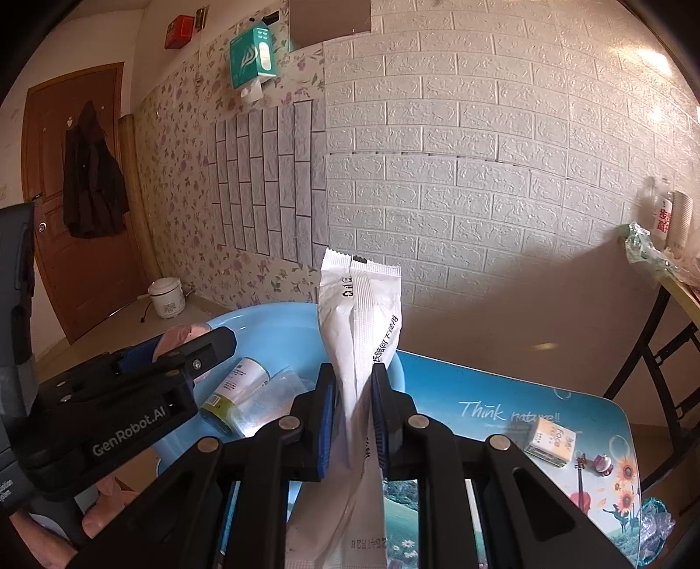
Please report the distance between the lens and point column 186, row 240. Roughly 133.9 centimeters from the viewpoint.
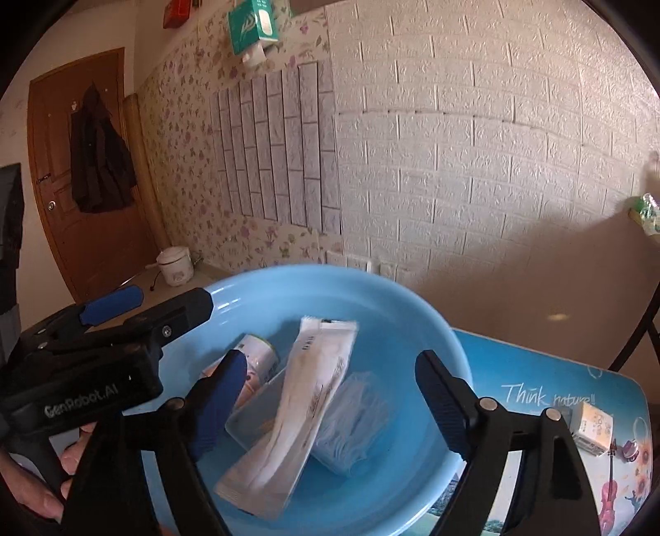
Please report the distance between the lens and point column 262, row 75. Roughly 64.6 centimeters from the viewpoint.
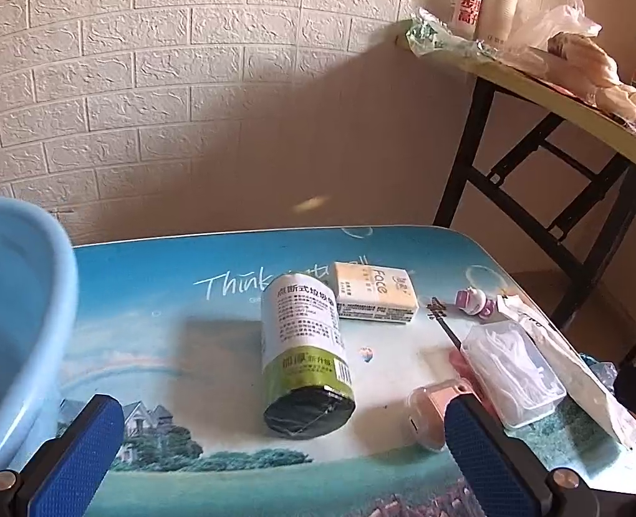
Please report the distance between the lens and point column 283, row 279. Roughly 23.9 centimeters from the viewpoint.
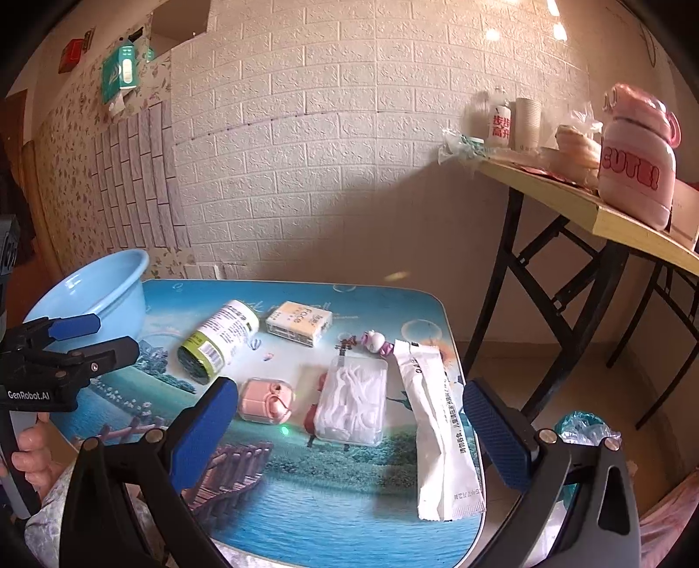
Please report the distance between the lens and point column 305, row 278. Roughly 90.1 centimeters from the viewpoint.
